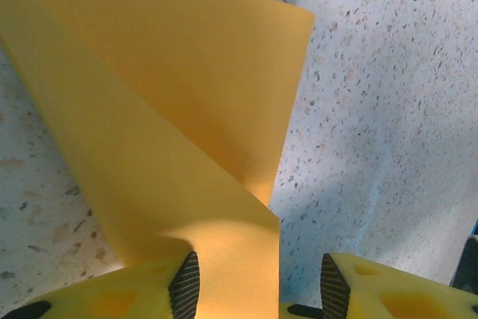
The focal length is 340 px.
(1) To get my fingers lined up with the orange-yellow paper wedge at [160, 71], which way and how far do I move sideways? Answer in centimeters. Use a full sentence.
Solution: The side offset from the fingertips to the orange-yellow paper wedge at [160, 71] works out to 2.4 centimeters left.
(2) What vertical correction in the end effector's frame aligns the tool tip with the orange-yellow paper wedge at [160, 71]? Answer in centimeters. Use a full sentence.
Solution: In gripper coordinates, the vertical correction needed to align with the orange-yellow paper wedge at [160, 71] is 5.2 centimeters up.
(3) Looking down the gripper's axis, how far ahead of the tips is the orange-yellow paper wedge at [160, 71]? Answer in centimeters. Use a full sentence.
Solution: Only counting the approach direction, the orange-yellow paper wedge at [160, 71] is forward of the fingertip plane by 1.2 centimeters.
